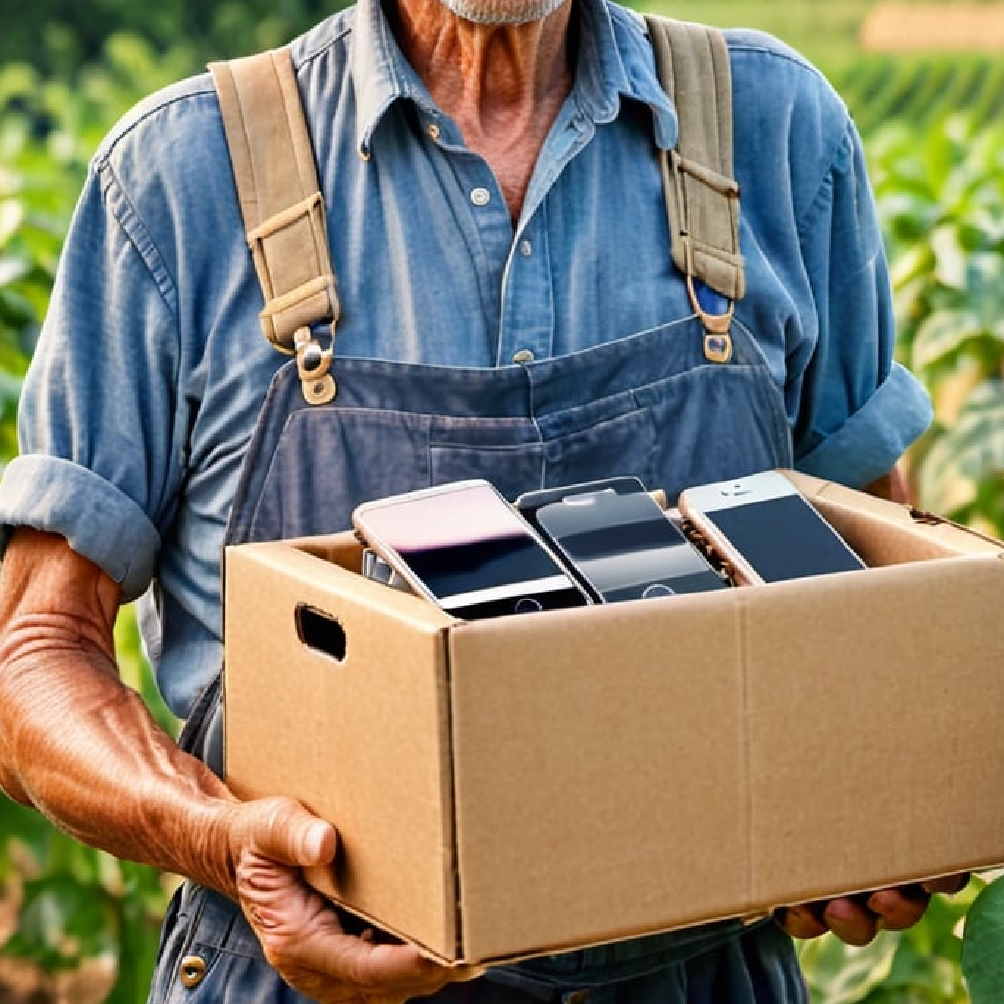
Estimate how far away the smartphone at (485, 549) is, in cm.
182.4
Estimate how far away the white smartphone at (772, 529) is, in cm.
188.6
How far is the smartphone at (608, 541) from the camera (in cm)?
185.5
